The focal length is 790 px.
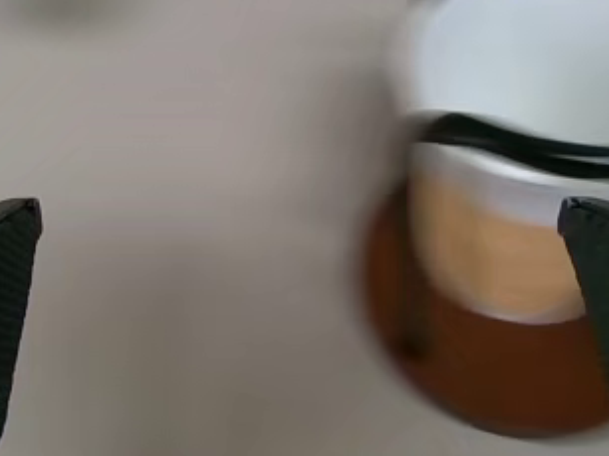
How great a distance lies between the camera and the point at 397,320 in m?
0.267

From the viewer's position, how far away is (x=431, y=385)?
254 mm

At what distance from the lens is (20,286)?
0.095 meters

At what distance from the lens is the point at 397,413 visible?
25.7 centimetres

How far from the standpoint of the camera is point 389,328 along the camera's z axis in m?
0.266

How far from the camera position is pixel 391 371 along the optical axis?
10.42 inches

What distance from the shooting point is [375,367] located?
0.871ft
